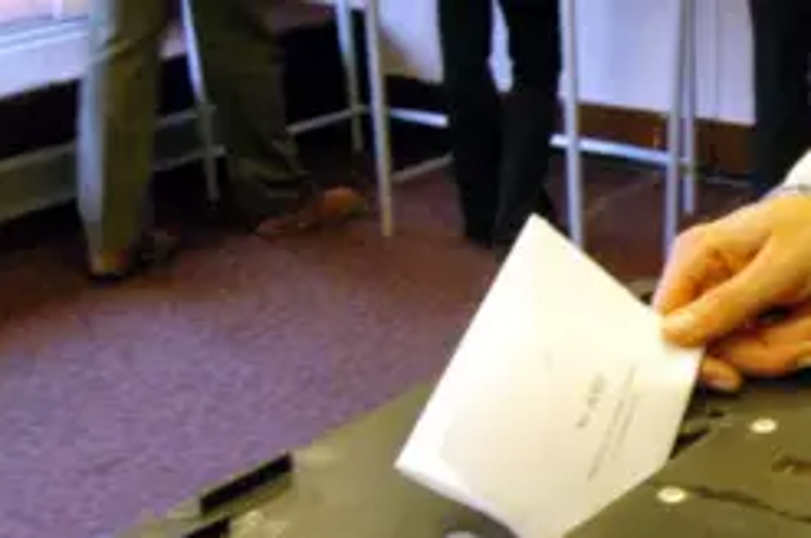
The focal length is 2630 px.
* **Distance (the white ballot envelope seen at x=553, y=395, the shoe seen at x=316, y=211):** 3.55 metres
* **the white ballot envelope width across:** 0.13 metres
* **depth to the shoe seen at x=316, y=211:** 4.94 metres
* **the white ballot envelope distance from viewpoint:** 1.49 metres
